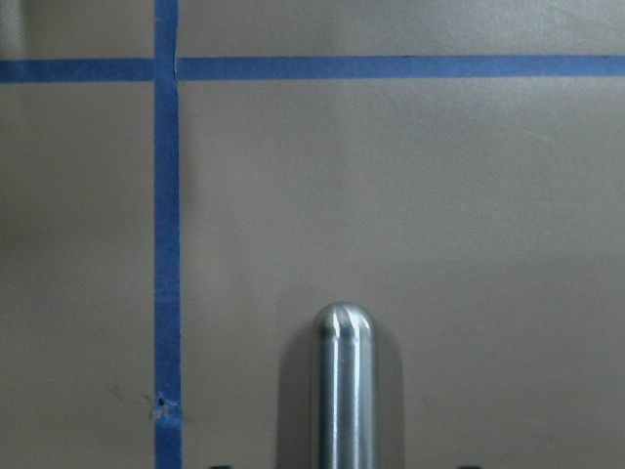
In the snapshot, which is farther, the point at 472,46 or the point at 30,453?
the point at 472,46

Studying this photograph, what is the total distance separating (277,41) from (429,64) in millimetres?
64

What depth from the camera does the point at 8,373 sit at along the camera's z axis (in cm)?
16.9

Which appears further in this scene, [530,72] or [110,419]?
[530,72]

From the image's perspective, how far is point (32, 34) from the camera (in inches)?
7.19

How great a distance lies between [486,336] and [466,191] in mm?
59

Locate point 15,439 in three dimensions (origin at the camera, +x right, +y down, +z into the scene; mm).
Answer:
(-110, 74, 166)

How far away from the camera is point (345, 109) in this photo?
18.7 centimetres

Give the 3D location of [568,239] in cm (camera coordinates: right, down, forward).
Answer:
(10.5, 0.1, 18.6)

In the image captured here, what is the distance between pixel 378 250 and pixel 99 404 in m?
0.121

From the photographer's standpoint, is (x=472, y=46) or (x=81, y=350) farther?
(x=472, y=46)

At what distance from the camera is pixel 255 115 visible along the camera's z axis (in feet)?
0.605

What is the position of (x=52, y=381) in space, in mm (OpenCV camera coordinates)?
(-97, 54, 169)

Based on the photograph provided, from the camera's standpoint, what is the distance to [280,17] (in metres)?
0.190

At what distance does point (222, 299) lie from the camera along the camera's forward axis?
176 mm

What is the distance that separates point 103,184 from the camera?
0.178 m

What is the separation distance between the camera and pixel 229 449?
0.558ft

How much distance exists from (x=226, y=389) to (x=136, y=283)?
53mm

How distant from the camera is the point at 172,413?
0.559ft

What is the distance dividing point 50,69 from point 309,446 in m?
0.180

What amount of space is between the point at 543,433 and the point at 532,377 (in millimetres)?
22
